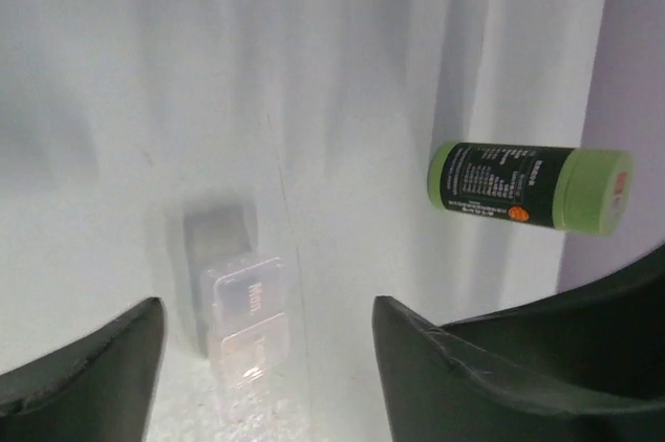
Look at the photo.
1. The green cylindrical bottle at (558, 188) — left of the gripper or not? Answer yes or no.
no
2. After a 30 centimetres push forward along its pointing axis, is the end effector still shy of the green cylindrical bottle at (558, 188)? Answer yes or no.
no
